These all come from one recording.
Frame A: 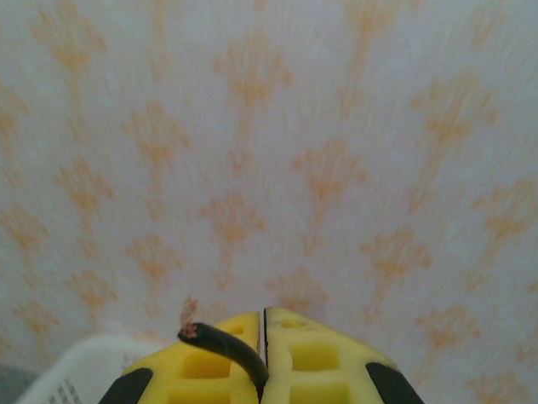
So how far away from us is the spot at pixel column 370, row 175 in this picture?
25.9 centimetres or so.
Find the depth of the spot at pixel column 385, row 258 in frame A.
I'd say 28.8 centimetres.
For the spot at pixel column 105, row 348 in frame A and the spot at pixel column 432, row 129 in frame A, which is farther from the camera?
The farther one is the spot at pixel column 105, row 348 in frame A.
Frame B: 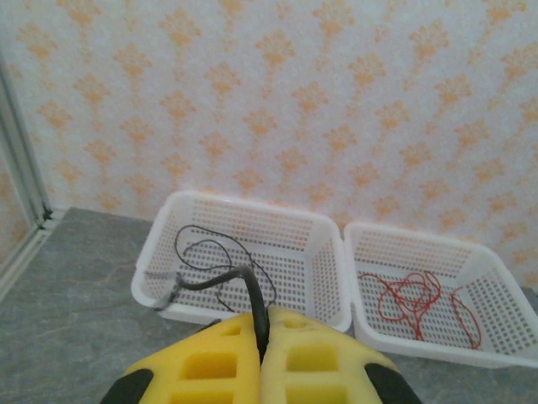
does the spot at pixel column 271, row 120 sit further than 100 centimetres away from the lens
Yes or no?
no
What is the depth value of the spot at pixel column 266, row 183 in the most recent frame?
I'd estimate 66.2 centimetres.
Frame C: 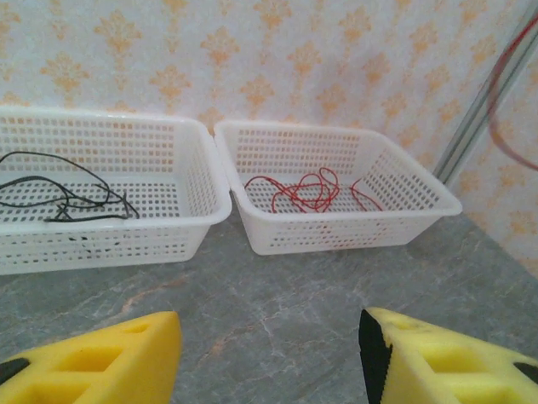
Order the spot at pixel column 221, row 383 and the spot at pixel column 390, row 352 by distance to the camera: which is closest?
That's the spot at pixel column 390, row 352.
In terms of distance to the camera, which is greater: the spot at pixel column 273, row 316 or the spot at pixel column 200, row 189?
the spot at pixel column 200, row 189
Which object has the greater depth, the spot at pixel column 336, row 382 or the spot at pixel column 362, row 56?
That would be the spot at pixel column 362, row 56.
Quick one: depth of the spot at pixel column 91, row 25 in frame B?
48.4 centimetres.
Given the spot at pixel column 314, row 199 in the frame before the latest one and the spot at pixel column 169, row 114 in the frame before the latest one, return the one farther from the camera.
The spot at pixel column 314, row 199 in the frame before the latest one sits farther back.
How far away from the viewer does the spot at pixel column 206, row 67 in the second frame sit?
Somewhere near 52.0 centimetres.
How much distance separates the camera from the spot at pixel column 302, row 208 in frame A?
Roughly 28.0 centimetres from the viewpoint.
